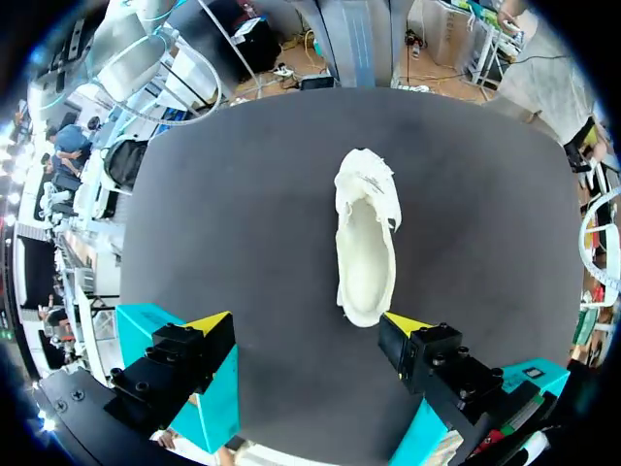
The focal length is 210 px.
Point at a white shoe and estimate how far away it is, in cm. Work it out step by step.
Location: (368, 244)
Endpoints: (336, 238), (391, 237)
Span in the image = √((391 - 336)² + (238 - 237)²) = 55 px
Actual span ≈ 7.3 cm
Distance = focal length · actual span / span in the image = 210 · 7.3 / 55 = 27.9 cm
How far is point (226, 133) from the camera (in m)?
0.49
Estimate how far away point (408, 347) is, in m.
0.07
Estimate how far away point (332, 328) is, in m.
0.34
